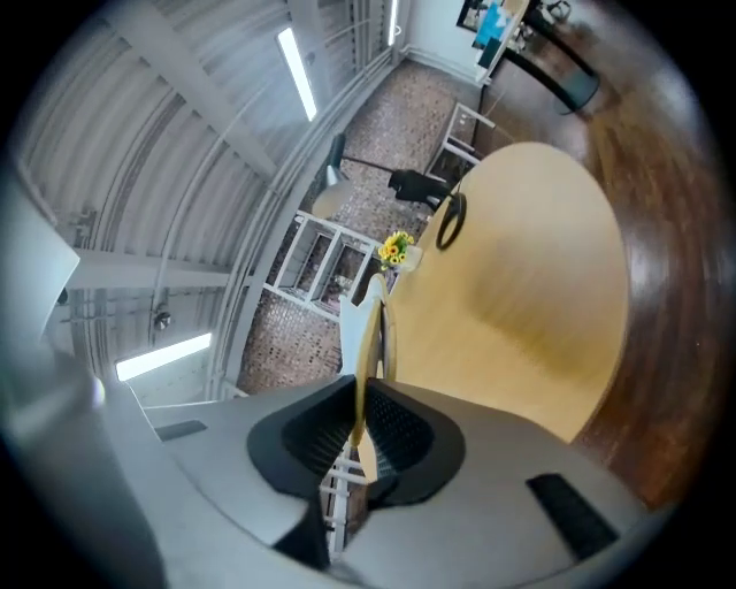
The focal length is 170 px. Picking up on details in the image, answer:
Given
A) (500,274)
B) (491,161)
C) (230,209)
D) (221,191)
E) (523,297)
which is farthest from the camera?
(230,209)

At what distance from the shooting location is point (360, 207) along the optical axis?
2.858m

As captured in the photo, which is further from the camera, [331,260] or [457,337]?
[331,260]

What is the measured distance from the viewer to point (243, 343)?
2772mm

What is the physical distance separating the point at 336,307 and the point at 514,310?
2.017m

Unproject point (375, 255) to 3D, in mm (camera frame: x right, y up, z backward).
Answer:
(136, 575, -2806)

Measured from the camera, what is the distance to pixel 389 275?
2.108 metres

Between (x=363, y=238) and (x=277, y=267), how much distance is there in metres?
1.722

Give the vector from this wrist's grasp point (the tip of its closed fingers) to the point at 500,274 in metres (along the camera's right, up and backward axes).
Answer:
(0.226, 0.080, -0.138)

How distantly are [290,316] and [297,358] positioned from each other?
2.396 ft

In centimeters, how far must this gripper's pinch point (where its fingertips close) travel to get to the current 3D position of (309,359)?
305.6

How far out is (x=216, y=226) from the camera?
6.751ft

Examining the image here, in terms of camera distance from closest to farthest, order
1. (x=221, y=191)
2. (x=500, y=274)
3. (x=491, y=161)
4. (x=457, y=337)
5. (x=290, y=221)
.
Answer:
1. (x=500, y=274)
2. (x=457, y=337)
3. (x=491, y=161)
4. (x=221, y=191)
5. (x=290, y=221)

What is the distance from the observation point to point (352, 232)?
82.80 inches

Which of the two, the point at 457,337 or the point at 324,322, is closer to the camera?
the point at 457,337

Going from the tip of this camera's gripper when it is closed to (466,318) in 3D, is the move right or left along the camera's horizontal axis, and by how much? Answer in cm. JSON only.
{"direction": "right", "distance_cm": 19.0}

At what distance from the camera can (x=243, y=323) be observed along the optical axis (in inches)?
109.59

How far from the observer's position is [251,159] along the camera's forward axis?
6.106 ft

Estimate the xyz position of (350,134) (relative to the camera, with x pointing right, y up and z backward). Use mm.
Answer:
(-356, 3304, -2920)

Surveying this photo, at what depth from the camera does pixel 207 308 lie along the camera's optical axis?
7.782 ft

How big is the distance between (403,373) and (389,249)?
1.678 feet

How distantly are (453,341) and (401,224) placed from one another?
285.2cm

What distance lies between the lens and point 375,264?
9.202 feet

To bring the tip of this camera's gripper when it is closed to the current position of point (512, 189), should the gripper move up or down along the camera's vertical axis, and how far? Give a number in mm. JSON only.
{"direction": "up", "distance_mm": 256}

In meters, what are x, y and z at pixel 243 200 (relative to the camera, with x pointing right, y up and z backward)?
(-2.067, 1.509, -2.356)

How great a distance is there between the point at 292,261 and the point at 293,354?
63.78 inches
